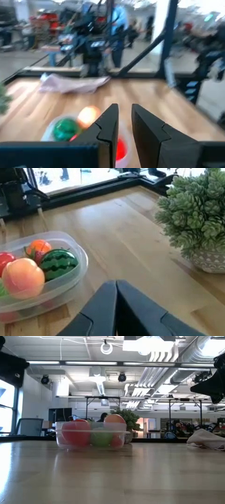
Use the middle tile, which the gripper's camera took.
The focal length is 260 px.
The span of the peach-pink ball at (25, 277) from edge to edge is 0.051 metres.
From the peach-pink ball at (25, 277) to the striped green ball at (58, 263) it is 0.055 metres.
